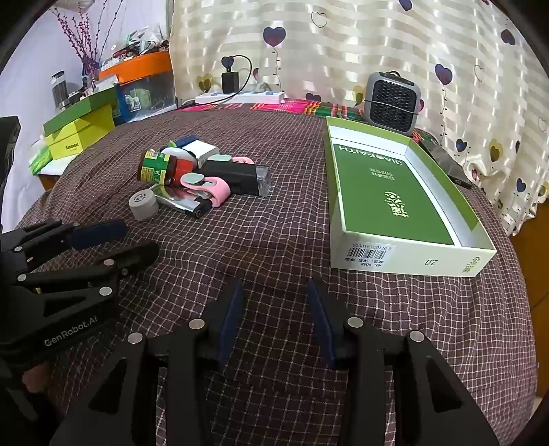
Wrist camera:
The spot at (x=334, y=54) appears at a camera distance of 40.4cm.
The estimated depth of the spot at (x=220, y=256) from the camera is 14.3cm.
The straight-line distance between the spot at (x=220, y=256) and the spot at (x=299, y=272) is 5.5cm.
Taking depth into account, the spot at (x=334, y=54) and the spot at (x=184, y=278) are 61.9cm apart.
